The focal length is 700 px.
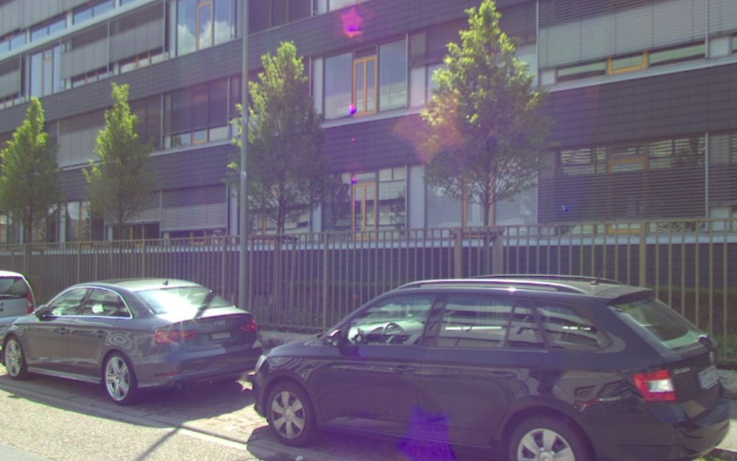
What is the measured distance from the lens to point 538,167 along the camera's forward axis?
11.5 meters

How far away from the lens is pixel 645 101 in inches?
652

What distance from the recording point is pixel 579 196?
1749 centimetres

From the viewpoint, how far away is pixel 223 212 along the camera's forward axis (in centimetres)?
2556

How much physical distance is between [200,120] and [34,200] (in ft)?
25.4

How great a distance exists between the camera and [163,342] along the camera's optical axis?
7675 millimetres

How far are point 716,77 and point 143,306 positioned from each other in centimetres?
1342

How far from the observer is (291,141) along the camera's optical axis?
45.3 ft

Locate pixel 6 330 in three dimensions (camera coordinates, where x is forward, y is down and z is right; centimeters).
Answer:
(976, 137, -513)

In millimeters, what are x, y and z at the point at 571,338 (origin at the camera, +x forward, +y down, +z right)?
(4785, 717, 1374)

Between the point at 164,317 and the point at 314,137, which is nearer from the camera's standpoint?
the point at 164,317

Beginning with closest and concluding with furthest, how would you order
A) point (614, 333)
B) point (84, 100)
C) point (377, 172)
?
point (614, 333), point (377, 172), point (84, 100)

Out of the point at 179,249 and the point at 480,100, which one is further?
the point at 179,249

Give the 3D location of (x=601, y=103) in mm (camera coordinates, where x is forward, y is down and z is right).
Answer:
(17186, -2975, 5614)

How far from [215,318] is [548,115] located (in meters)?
5.86

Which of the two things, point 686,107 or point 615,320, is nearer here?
point 615,320

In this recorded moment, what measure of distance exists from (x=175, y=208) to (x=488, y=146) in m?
19.0

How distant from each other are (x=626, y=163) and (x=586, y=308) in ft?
44.0

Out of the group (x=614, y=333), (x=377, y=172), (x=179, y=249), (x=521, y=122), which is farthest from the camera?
(x=377, y=172)

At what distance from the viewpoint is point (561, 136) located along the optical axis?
36.1 ft

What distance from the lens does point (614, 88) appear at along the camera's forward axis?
55.9 feet

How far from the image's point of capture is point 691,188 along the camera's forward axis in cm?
1602

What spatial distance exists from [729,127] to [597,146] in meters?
2.91
